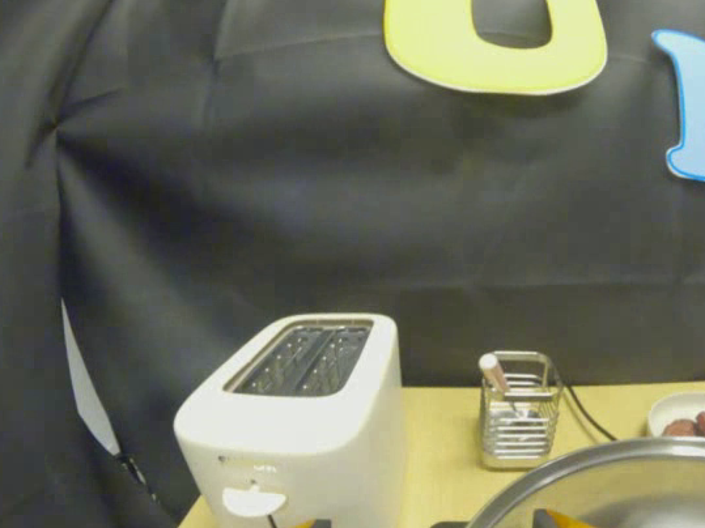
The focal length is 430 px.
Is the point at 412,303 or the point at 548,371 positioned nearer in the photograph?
the point at 548,371

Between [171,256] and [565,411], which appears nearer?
[565,411]

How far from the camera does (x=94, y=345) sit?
60.1 centimetres

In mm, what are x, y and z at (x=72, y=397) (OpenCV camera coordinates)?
(-441, 196, 506)

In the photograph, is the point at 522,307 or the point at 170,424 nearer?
the point at 522,307

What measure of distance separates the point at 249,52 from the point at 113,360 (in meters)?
0.570

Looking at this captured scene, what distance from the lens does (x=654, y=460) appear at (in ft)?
0.597

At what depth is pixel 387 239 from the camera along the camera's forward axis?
0.534 meters

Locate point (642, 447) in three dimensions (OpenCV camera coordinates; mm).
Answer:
(179, 122, 188)

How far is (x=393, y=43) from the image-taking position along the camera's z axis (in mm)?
491

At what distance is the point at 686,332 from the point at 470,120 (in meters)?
0.476

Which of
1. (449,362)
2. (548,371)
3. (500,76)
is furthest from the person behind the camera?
(449,362)

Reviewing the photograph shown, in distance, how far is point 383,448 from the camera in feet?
0.876

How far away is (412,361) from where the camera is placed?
56.4 centimetres

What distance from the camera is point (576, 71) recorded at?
1.492 feet

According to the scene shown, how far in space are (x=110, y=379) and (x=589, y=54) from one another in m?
0.926

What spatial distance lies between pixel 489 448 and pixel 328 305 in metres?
0.296

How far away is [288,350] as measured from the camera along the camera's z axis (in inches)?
13.24

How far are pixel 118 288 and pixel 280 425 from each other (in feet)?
1.618

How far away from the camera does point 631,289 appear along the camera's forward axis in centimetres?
49.2

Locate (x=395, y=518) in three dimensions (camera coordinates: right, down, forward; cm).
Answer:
(2.9, 24.0, 28.9)

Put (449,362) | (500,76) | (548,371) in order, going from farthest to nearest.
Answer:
(449,362)
(500,76)
(548,371)

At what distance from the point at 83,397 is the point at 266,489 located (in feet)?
1.765
